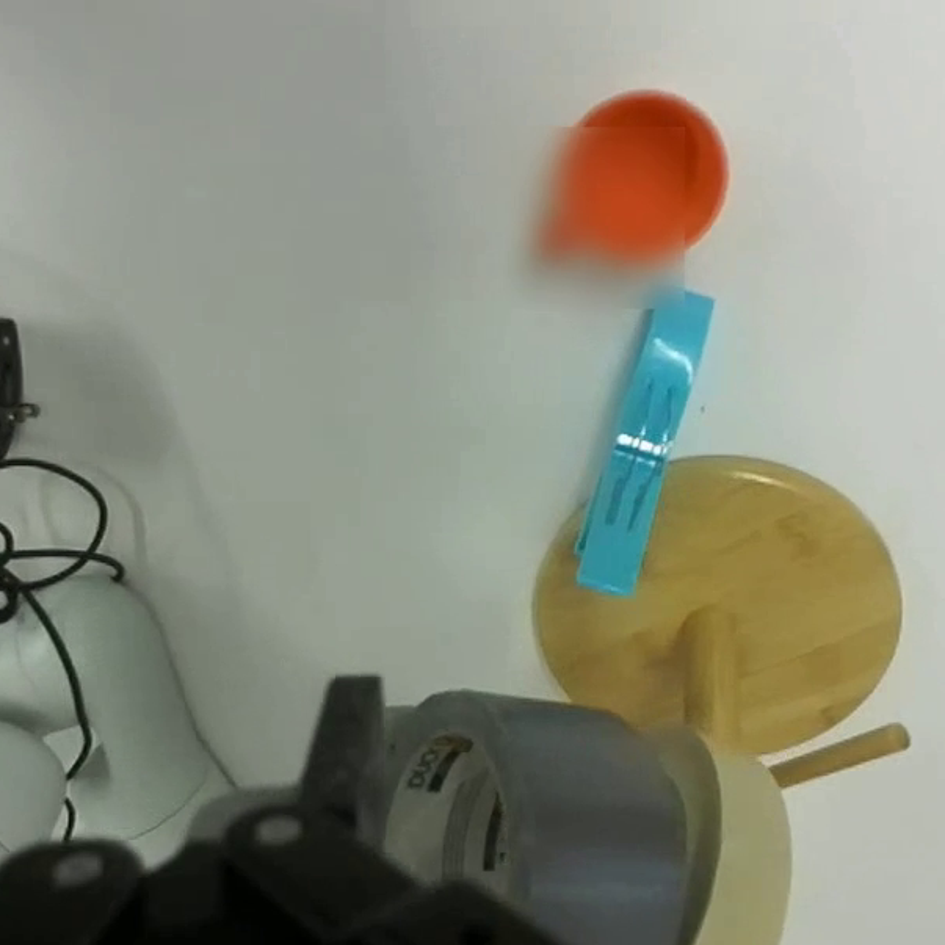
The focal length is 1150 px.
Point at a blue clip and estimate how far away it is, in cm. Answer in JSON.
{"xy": [610, 546], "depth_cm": 45.2}
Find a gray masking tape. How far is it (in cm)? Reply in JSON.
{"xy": [519, 801], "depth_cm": 29.7}
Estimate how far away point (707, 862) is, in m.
0.319
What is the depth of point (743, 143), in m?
0.427
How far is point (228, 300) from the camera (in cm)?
49.5
